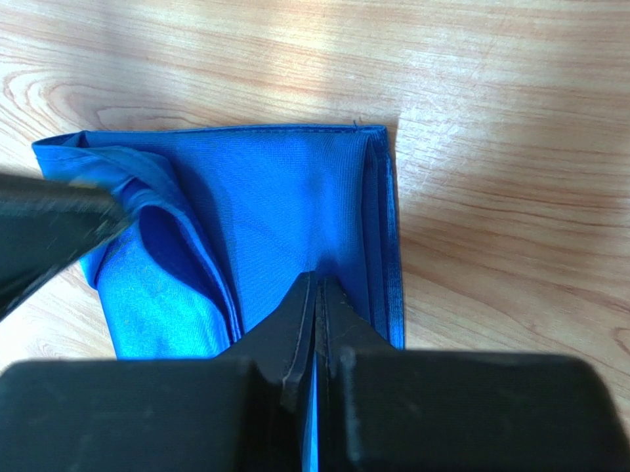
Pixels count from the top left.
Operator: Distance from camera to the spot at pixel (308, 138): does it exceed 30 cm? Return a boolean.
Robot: False
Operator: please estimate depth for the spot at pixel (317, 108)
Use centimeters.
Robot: 13.0
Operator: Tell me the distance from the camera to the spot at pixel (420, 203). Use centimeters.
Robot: 12.5
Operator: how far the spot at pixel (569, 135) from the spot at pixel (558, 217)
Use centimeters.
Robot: 2.1
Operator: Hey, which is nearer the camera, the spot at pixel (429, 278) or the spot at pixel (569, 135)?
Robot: spot at pixel (569, 135)
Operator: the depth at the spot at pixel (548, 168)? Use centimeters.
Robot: 10.4
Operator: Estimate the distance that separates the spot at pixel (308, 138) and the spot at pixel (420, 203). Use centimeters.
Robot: 4.0
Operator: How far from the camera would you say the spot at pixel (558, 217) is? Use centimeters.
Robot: 10.7
